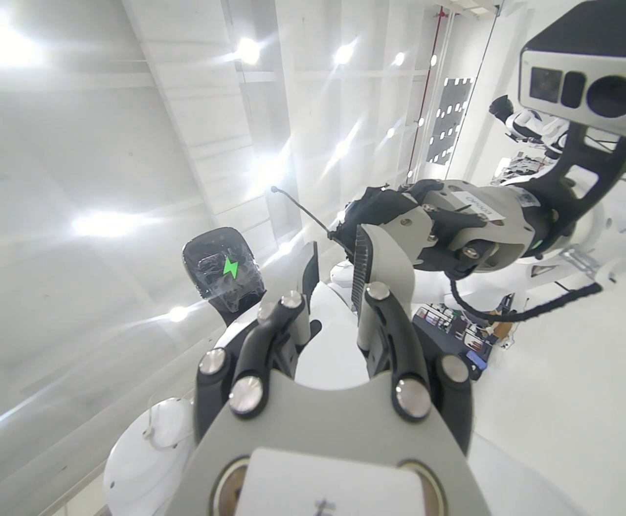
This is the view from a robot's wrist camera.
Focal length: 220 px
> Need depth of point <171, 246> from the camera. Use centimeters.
approximately 449.5 cm
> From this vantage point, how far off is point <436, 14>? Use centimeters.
approximately 666.1 cm
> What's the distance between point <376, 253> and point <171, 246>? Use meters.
approximately 5.512 m
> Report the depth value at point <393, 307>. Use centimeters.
approximately 7.9 cm
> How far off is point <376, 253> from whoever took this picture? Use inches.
approximately 4.1 in
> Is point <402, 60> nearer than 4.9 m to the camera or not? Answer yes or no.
no
